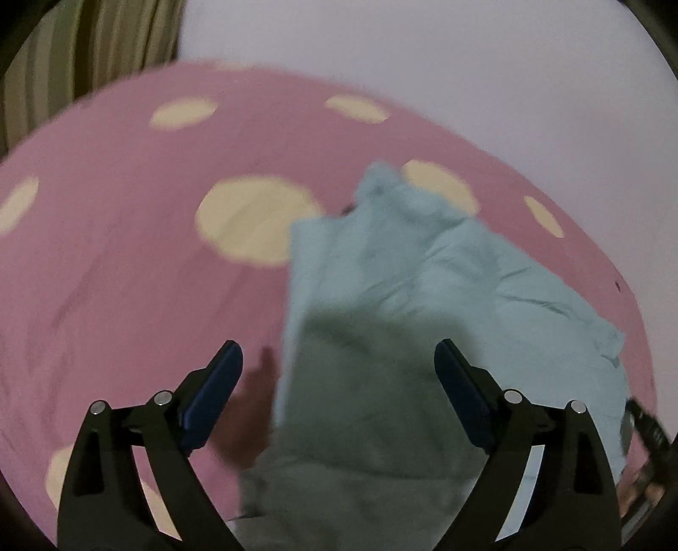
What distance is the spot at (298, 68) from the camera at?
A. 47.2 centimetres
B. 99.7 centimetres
A
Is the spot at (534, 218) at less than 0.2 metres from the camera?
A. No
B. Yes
A
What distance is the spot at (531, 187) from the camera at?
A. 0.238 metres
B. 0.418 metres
B
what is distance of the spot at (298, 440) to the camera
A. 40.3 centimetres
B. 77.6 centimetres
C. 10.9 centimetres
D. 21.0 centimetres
C
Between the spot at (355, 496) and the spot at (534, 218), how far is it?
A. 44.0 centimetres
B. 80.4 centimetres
A
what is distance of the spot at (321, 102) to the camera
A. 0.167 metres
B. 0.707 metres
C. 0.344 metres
C
